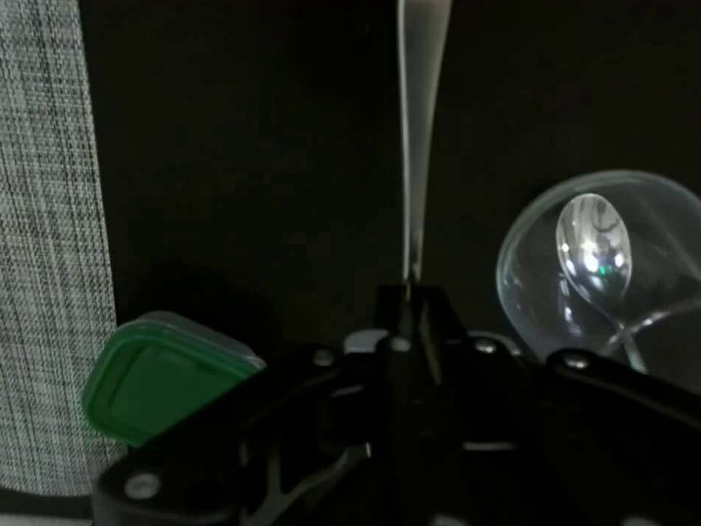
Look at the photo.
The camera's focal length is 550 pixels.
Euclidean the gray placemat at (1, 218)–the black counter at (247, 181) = 130 millimeters
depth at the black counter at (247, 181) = 262 millimeters
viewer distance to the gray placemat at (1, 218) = 267 millimeters
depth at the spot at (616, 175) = 266 millimeters
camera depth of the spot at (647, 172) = 267 millimeters
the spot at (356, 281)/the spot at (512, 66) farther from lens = the spot at (356, 281)
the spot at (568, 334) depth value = 284 millimeters
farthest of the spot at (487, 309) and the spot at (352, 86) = the spot at (487, 309)
